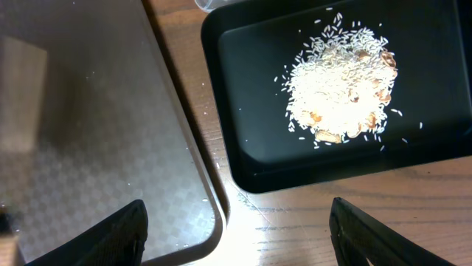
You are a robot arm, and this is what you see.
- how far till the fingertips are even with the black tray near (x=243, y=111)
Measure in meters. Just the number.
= 0.187
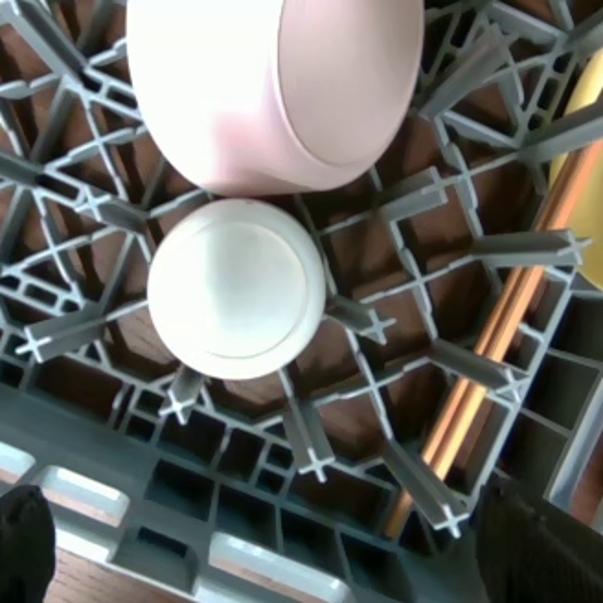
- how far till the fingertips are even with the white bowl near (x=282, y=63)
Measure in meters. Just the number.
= 0.123
